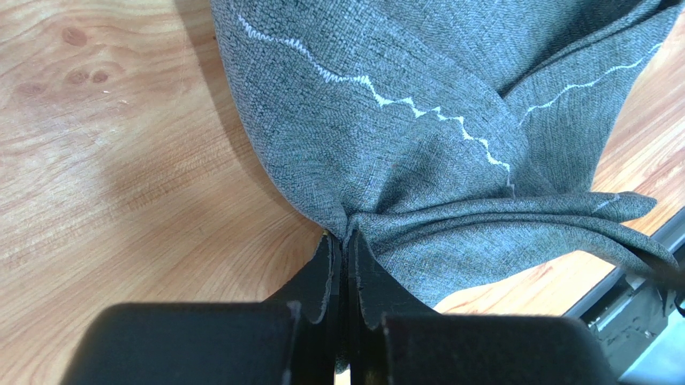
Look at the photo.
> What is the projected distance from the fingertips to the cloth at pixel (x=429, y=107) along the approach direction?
Something like 4.4 centimetres.
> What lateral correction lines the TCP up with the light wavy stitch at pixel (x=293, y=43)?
About 1.6 centimetres to the left, I think.
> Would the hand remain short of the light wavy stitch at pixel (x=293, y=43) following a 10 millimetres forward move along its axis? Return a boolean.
true
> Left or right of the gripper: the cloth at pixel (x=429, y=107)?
I'm going with right.
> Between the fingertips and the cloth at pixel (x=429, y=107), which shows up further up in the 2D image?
The cloth at pixel (x=429, y=107) is further up in the 2D image.
